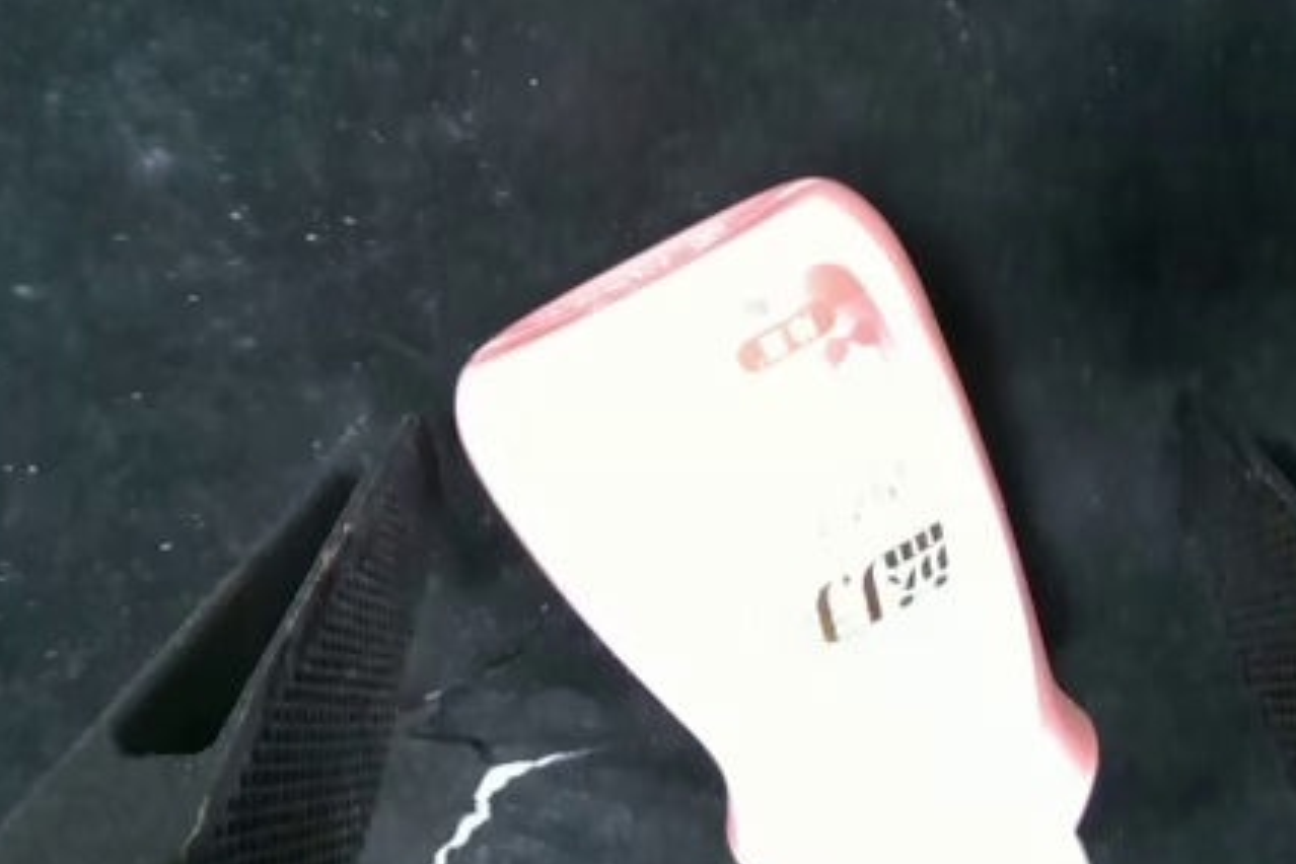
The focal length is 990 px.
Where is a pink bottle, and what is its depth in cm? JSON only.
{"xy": [728, 457], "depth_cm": 10.6}
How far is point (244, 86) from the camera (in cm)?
11.5
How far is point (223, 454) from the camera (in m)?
0.13
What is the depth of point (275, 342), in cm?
12.5
